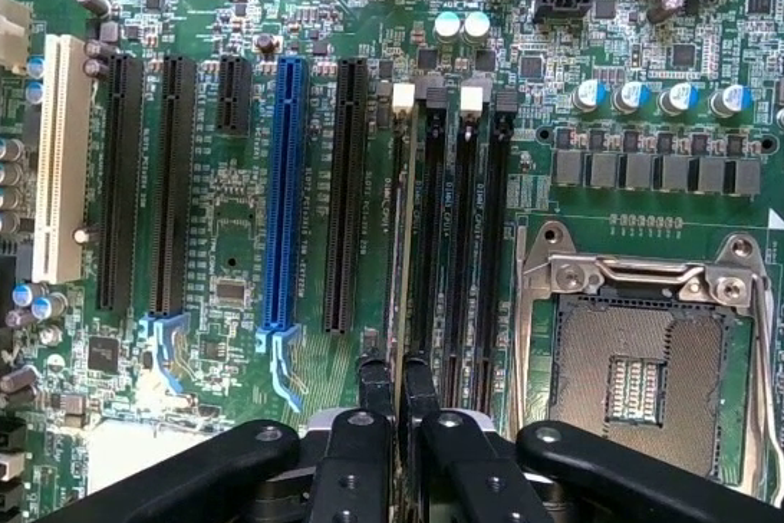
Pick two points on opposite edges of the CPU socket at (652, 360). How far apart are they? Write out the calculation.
True size ≈ 7.7 cm
Edge pixels: (513, 353), (770, 366)
Size in the image = sqrt((770 - 513)^2 + (366 - 353)^2) = 257 px
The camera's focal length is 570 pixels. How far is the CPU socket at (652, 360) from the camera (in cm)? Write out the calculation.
Depth = focal length * true size / size in the image = 570 * 7.7 / 257 = 17.1 cm
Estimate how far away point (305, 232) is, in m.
0.195
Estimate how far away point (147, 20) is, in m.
0.203
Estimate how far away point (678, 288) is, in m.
0.174
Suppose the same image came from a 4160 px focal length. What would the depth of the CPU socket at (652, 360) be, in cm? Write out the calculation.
Depth = focal length * true size / size in the image = 4160 * 7.7 / 257 = 124.6 cm
